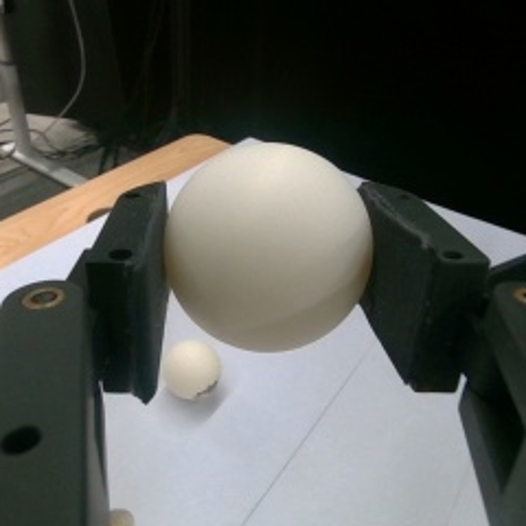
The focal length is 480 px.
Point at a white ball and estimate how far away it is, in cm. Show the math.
Position in the image: (191, 364)
Edges: (191, 340), (191, 397)
Apparent size = 397 - 340 = 57 px
Actual size: about 3.7 cm
Depth = focal length * actual size / apparent size = 480 * 3.7 / 57 = 31.2 cm
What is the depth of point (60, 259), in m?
0.443
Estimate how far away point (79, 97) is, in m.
1.912
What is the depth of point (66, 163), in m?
2.033
